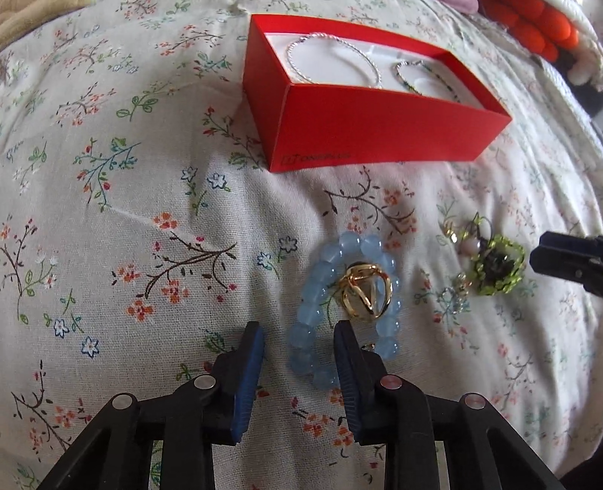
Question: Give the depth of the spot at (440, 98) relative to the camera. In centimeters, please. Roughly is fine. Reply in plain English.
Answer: The spot at (440, 98) sits 17cm from the camera.

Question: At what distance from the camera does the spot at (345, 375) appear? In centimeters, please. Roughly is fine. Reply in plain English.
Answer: From the lens, the spot at (345, 375) is about 9cm away.

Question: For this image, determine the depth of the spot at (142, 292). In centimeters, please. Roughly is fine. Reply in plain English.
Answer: Measured from the camera, the spot at (142, 292) is 11cm away.

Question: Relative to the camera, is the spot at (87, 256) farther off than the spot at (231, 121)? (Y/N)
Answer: N

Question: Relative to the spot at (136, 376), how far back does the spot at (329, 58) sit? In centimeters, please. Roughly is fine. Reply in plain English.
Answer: The front-to-back separation from the spot at (136, 376) back to the spot at (329, 58) is 5cm.

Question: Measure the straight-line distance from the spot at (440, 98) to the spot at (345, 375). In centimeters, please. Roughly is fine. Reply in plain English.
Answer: Straight-line distance, the spot at (440, 98) to the spot at (345, 375): 20cm.

